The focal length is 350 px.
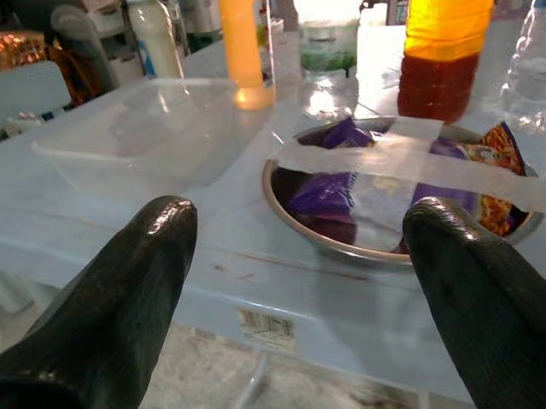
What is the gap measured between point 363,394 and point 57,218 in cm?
85.7

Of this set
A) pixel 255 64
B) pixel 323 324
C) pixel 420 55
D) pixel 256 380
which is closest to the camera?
pixel 323 324

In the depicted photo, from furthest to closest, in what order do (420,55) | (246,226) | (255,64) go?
1. (255,64)
2. (420,55)
3. (246,226)

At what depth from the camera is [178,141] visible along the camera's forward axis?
0.957 feet

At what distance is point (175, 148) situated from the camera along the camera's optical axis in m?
0.287

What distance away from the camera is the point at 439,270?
3.28 inches

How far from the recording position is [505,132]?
8.58 inches

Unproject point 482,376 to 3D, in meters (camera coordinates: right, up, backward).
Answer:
(0.042, -0.035, -0.069)

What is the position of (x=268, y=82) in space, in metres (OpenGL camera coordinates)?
(-0.005, 0.151, -0.432)

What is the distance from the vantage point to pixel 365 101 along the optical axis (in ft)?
1.416

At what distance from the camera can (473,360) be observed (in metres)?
0.072

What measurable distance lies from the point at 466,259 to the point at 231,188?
0.219 meters

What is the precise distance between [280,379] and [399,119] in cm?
83.2

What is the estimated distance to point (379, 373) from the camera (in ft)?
0.561

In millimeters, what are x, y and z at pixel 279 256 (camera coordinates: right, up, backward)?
(4, -32, -211)

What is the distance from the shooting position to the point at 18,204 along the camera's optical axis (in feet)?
0.953

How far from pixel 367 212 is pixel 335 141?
0.078 m

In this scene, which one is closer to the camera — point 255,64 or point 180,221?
point 180,221

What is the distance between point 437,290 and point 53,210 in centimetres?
29.1

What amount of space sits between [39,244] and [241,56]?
10.90 inches

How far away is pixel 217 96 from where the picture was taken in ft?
1.210

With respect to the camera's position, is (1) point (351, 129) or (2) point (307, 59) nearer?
(1) point (351, 129)
